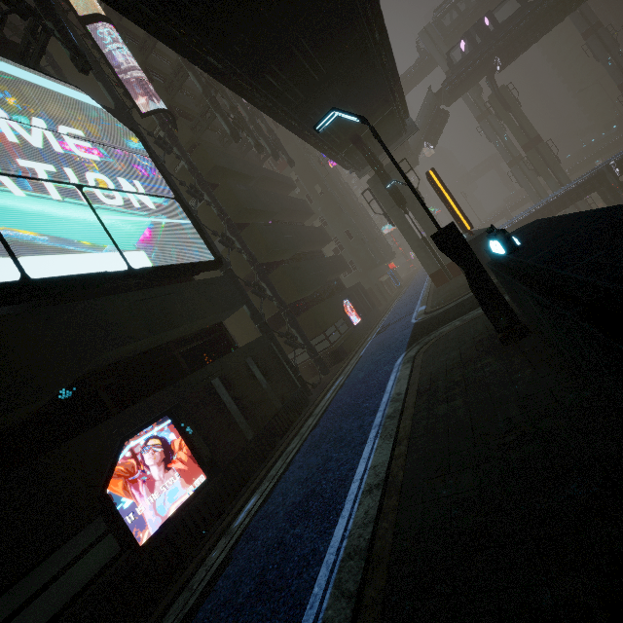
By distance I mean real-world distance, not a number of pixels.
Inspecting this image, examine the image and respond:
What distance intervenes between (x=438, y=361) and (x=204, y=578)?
7206mm

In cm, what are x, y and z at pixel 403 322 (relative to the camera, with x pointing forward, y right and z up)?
(1759, 520, -63)

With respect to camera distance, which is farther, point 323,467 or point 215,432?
point 215,432

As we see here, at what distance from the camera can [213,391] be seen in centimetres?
958

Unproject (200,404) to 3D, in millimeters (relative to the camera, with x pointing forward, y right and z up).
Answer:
(8984, -3215, -2681)

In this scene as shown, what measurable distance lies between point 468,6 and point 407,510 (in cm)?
7784

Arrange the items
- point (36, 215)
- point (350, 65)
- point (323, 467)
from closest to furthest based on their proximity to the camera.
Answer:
1. point (323, 467)
2. point (36, 215)
3. point (350, 65)

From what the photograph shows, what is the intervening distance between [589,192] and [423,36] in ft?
129

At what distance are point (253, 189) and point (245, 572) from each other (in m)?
19.9

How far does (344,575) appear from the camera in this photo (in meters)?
3.90

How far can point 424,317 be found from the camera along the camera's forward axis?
15.3 meters

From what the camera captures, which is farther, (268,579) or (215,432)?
(215,432)

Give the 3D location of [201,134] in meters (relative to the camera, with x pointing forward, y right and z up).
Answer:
(20.16, -7.09, 11.43)

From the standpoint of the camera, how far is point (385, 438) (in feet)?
21.4

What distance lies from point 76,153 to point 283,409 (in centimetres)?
1101

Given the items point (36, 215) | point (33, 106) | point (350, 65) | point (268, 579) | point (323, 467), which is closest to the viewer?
point (268, 579)

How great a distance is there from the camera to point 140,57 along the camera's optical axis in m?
20.2

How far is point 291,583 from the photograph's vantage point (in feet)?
14.2

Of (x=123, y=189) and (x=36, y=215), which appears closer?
(x=36, y=215)

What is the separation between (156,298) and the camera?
9.81 meters

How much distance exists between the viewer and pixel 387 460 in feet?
18.8

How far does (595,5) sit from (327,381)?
11527 centimetres

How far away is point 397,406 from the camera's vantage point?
767 cm
